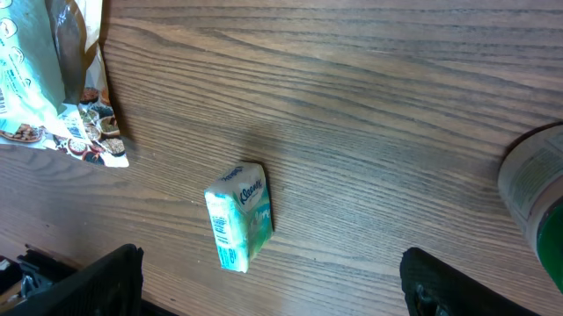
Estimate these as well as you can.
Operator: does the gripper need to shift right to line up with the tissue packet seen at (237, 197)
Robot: nope
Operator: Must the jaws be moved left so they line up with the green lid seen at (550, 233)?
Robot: nope
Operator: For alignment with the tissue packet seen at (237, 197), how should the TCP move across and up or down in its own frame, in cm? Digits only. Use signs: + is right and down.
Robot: -2.9, 3.9
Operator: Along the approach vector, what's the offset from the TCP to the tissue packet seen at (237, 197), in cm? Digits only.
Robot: 10.0
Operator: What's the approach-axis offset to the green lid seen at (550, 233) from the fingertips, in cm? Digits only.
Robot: 2.5
